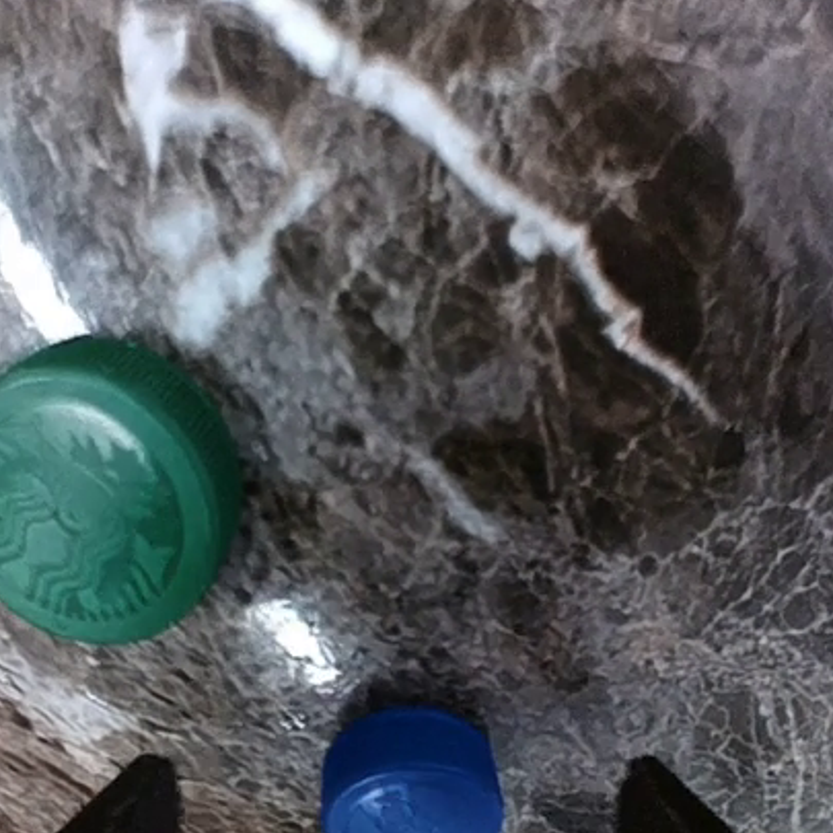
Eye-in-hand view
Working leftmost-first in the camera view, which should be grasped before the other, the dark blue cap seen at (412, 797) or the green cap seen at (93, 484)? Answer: the green cap
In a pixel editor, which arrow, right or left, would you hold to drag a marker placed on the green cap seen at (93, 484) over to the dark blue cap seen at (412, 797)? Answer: right
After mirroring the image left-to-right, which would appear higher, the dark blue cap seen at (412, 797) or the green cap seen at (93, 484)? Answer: the green cap
